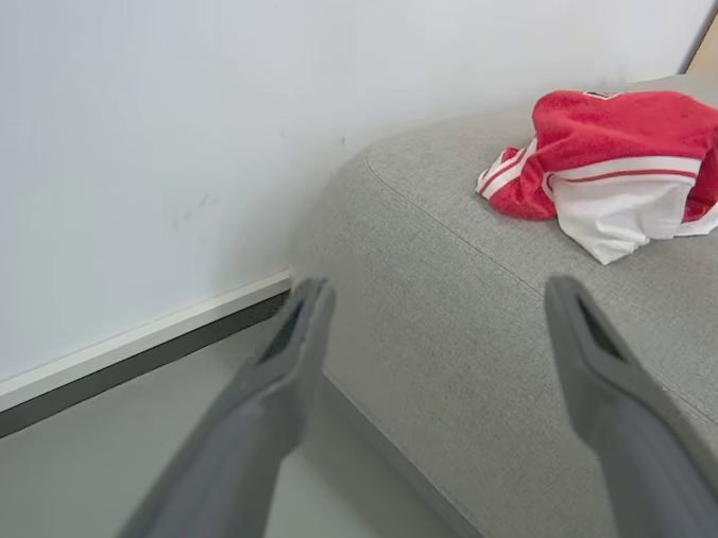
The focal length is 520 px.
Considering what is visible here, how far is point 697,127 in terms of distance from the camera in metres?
0.341

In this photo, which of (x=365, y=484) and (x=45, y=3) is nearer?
(x=45, y=3)

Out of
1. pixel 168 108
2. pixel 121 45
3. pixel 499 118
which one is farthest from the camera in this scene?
pixel 499 118

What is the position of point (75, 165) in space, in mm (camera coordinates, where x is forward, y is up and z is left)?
(456, 87, 234)

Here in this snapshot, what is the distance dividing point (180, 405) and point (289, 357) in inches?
23.59

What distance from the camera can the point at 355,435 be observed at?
0.639 metres

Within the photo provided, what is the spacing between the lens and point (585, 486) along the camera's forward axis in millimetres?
350

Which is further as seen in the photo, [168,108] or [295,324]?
[168,108]

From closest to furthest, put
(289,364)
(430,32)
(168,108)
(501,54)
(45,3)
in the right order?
(289,364)
(45,3)
(168,108)
(430,32)
(501,54)

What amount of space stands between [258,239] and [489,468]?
0.392 m

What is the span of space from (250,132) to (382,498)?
42.4 centimetres

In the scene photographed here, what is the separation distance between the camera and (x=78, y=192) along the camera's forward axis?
18.62 inches

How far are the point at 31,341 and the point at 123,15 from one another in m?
0.320

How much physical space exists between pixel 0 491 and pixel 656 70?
1553mm

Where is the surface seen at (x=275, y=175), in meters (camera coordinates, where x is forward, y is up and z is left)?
(0.615, 0.109, 0.095)

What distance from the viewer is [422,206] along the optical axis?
1.431 feet

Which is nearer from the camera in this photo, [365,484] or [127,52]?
[127,52]

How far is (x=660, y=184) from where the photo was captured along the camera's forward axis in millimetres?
349

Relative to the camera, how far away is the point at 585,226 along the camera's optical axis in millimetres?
378

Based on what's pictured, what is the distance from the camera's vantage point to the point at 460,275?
40.5 centimetres

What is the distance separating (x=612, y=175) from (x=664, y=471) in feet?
1.165

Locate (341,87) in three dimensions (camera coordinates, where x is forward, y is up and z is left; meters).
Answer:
(0.599, 0.210, 0.020)

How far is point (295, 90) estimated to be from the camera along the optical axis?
1.833 ft
